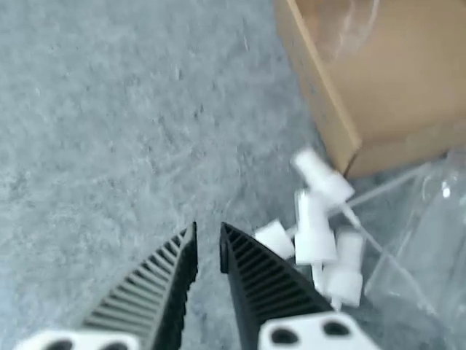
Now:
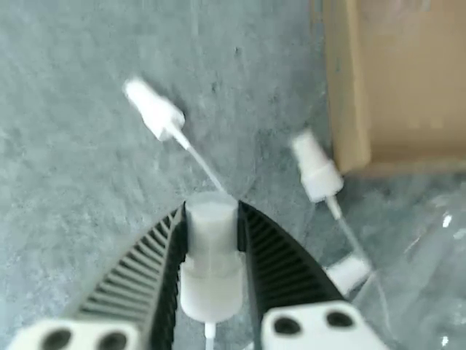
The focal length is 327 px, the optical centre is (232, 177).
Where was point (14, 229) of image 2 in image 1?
[15, 266]
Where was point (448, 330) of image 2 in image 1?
out of view
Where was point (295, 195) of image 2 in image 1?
[283, 195]
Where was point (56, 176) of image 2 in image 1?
[55, 211]
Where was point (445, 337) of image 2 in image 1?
out of view
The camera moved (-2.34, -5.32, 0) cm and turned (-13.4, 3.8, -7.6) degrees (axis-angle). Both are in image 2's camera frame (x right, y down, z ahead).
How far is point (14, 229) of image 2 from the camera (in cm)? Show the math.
In image 1: (15, 266)
Lens distortion: small
With the camera's turn undone = (15, 266) rotated by (13.4, -3.8, 7.6) degrees = (-17, 159)
Parallax in y = 159 - 229 = -70 px
Pixels from centre = 159 - 177 = -18 px
Depth = (focal length * move down - pixels from centre * move ahead) / parallax = (327 * (-5.32) - (-18) * 0) / (-70) = (-1739.64 - 0) / (-70) = -1739.64 / (-70) = 24.9 cm
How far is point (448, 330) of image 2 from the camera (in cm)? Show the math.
In image 1: out of view, so can't triangulate
Depth ~ 22.1 cm
